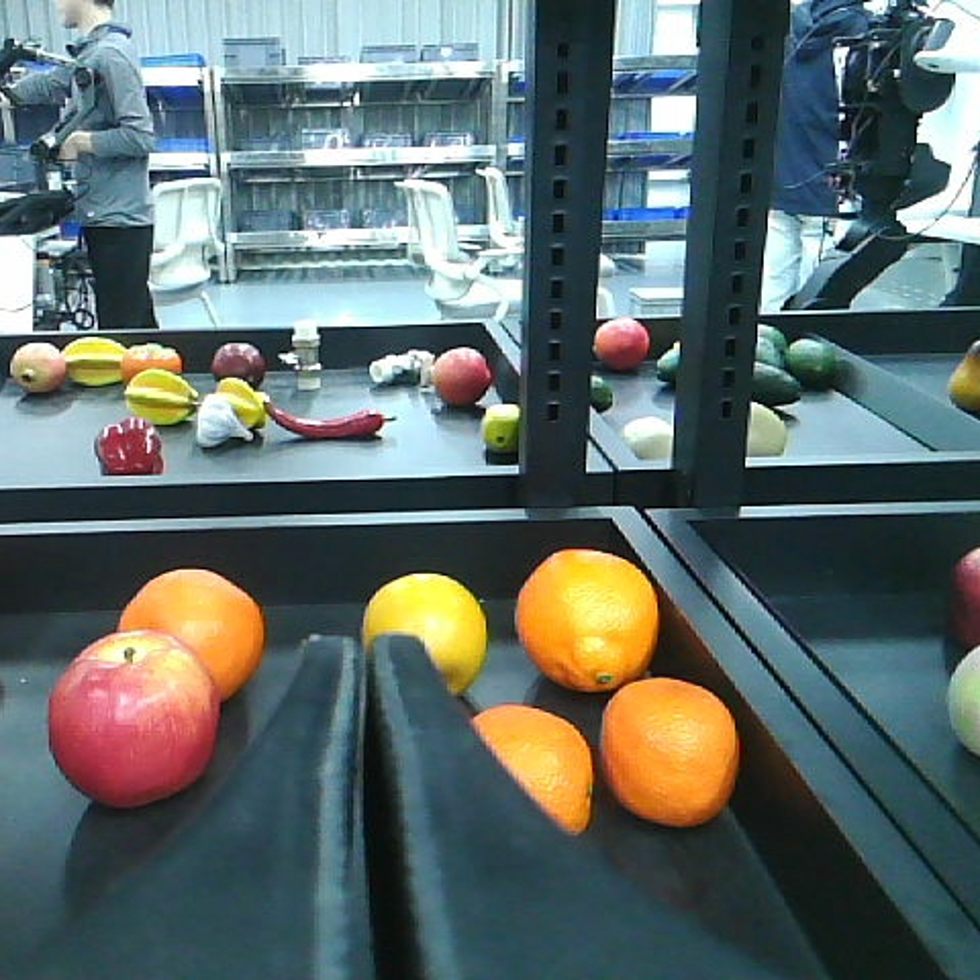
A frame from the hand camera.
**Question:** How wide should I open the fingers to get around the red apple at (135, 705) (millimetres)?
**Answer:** Around 93 millimetres, I'd say.

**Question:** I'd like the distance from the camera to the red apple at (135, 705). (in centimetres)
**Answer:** Depth: 57.1 centimetres.

